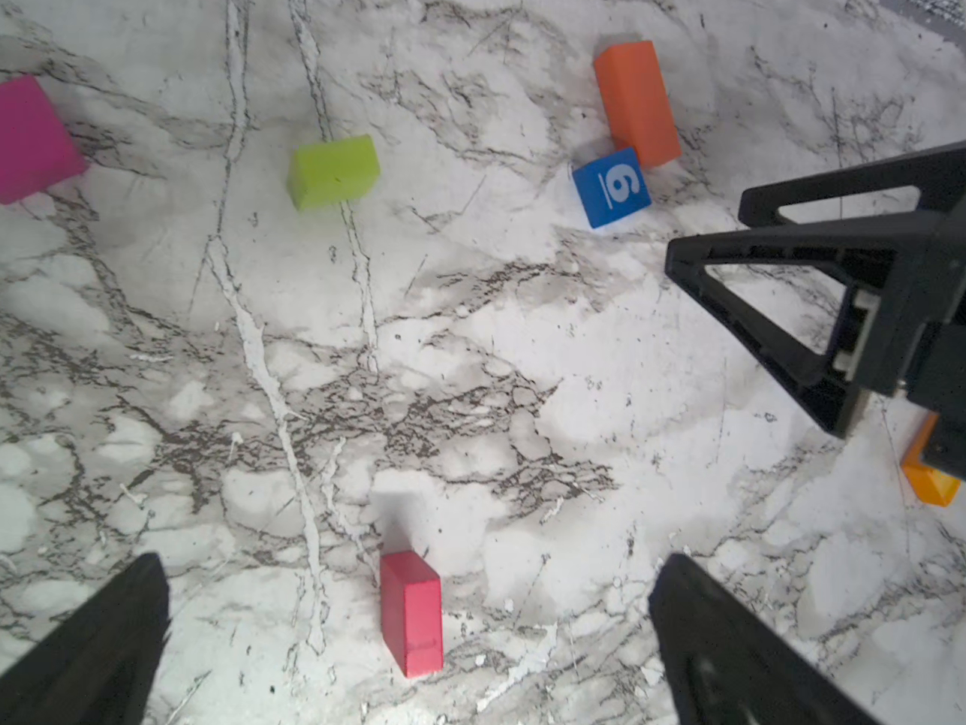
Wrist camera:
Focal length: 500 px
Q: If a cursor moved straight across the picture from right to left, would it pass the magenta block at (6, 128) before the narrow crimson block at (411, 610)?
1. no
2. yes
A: 1. no
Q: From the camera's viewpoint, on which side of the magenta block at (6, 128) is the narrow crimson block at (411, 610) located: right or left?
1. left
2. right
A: 2. right
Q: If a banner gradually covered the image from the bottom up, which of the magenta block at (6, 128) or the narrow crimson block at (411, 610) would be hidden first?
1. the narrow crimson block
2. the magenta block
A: 1. the narrow crimson block
